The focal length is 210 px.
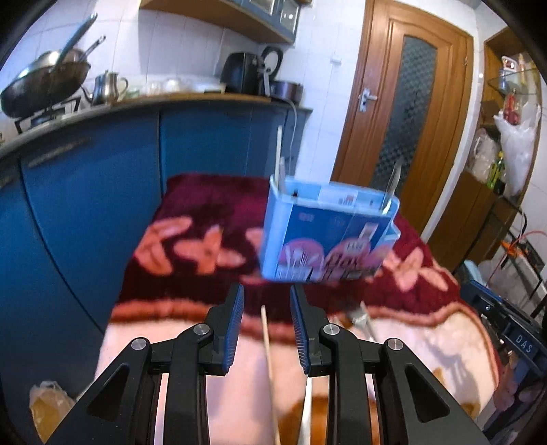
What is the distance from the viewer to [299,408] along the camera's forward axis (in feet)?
0.457

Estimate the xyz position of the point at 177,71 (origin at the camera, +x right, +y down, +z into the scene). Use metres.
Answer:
(-0.493, -0.874, 0.806)

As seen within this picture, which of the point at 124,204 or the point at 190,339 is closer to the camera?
the point at 190,339

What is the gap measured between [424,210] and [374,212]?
1518 mm

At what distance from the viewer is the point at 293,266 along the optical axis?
0.253m

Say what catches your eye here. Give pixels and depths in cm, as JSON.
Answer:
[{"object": "wooden chopstick", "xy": [268, 356], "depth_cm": 18.0}, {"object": "red flowered blanket", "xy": [205, 219], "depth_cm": 34.6}, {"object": "fork", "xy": [364, 320], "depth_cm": 22.0}, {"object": "wooden door", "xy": [407, 113], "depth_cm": 103.4}]

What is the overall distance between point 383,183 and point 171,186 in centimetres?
145.0

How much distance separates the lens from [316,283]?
270mm

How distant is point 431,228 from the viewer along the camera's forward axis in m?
1.268

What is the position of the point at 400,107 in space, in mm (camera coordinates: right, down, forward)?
(898, -860, 1035)

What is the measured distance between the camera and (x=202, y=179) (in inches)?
18.64

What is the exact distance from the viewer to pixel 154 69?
0.684m

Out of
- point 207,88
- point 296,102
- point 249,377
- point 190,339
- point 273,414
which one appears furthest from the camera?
point 296,102

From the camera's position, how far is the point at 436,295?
26.9 cm

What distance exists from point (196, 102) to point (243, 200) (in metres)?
0.374

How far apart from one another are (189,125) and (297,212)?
0.526 m

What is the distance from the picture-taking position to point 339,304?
244 millimetres

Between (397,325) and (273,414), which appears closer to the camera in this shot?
(273,414)
